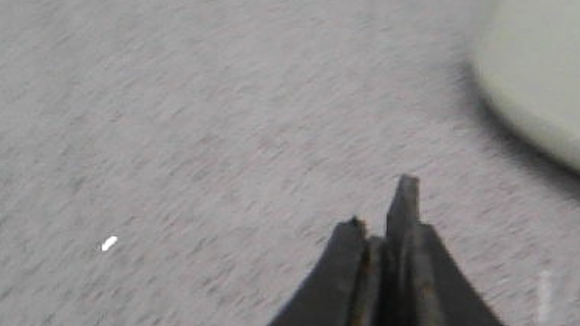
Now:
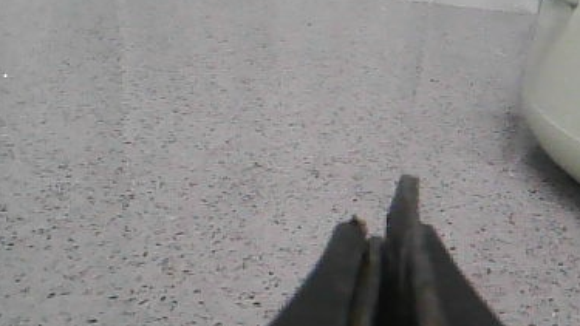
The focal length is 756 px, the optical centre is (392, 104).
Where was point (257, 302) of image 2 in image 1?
[212, 288]
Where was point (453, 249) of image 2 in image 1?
hidden
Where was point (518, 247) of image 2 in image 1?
[469, 212]
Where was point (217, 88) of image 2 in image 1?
[164, 52]
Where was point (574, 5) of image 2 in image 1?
out of view
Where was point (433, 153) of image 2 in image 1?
[386, 113]
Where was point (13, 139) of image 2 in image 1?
out of view
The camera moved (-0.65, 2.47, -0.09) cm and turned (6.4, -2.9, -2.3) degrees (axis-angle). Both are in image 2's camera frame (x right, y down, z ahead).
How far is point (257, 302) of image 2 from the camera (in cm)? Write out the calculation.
Same point in image 1: (212, 288)
Lens distortion: small
Corrected for the turn = (212, 288) rotated by (-6.4, 2.9, 2.3) degrees = (238, 371)
Shift in y = 371 − 302 = 69 px
Pixels from centre = 371 − 104 = 267 px
Depth = (focal length × move down − pixels from centre × move ahead) ÷ shift = (756 × 2.47 − 267 × (-0.09)) ÷ 69 = (1867.32 − (-24.03)) ÷ 69 = 1891.35 ÷ 69 = 27.4 cm
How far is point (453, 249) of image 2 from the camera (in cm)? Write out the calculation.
Same point in image 1: hidden, so can't triangulate
Depth ≈ 32.0 cm
